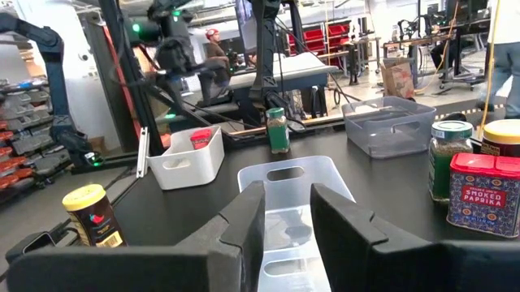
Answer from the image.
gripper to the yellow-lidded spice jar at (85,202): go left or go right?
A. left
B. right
A
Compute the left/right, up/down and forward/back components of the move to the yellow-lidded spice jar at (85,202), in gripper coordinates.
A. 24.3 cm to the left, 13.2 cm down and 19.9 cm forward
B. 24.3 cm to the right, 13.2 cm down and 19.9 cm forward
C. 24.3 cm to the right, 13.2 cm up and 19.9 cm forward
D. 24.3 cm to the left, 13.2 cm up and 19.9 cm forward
A
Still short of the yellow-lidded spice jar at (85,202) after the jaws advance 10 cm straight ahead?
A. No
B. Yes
B
